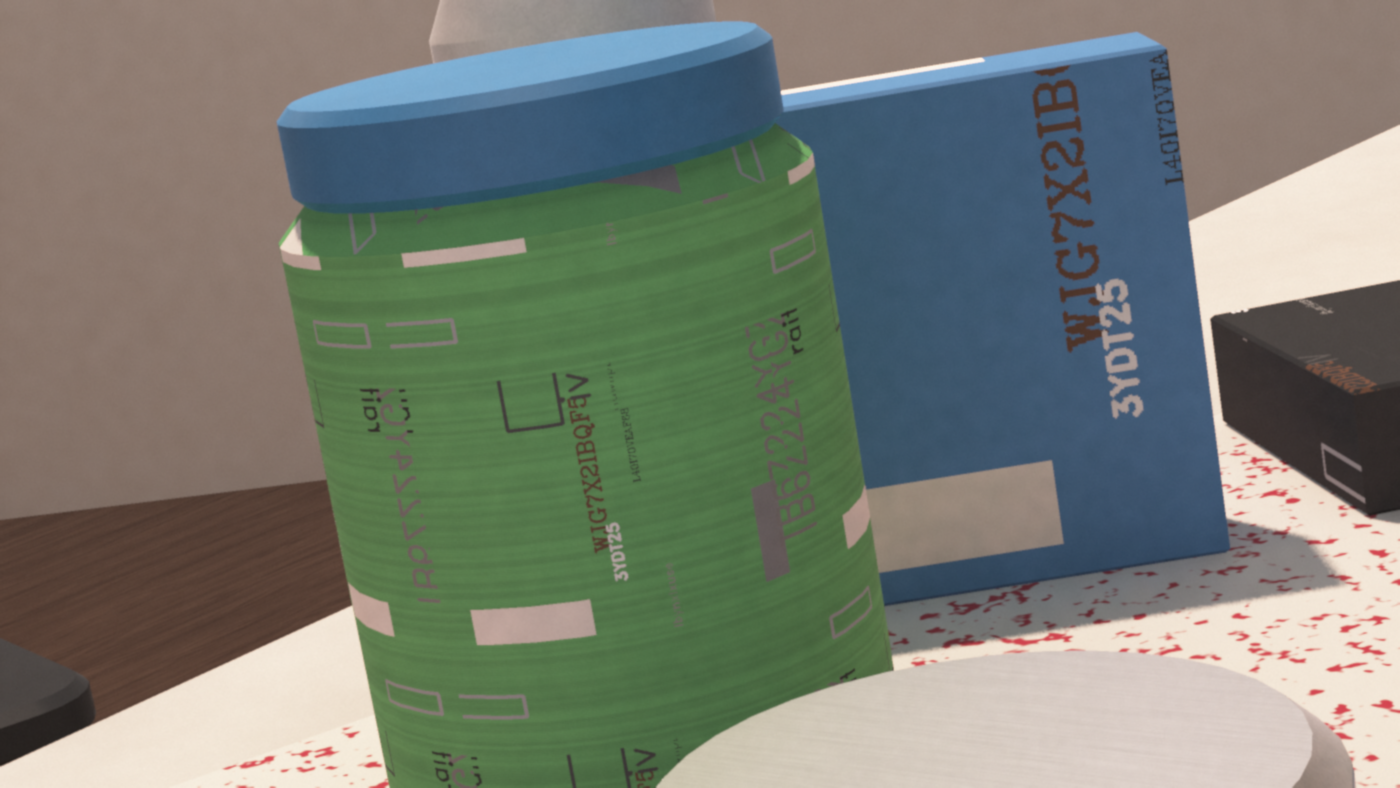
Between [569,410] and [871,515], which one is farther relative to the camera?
[871,515]

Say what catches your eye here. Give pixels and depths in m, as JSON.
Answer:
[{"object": "box", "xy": [1018, 315], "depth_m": 0.469}]

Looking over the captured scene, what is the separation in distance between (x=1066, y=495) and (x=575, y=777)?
0.14 m

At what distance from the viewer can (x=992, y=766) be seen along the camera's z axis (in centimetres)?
30.1

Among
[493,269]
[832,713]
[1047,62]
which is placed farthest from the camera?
[1047,62]

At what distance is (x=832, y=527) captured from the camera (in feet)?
1.27

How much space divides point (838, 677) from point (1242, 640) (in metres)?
0.08

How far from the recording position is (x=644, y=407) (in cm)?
36.4

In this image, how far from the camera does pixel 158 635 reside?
3.17 metres

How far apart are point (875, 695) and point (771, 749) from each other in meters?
0.02

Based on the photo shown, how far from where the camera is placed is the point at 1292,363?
51.2cm

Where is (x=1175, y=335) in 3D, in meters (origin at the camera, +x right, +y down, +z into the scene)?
(0.086, -0.011, 0.470)

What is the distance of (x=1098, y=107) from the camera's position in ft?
1.51

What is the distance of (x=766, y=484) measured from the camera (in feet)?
1.23

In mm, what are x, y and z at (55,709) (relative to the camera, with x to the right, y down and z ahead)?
(-340, 167, 1378)

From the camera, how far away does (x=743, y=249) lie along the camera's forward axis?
1.213ft

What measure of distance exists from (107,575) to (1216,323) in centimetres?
309.2

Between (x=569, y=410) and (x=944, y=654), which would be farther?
(x=944, y=654)
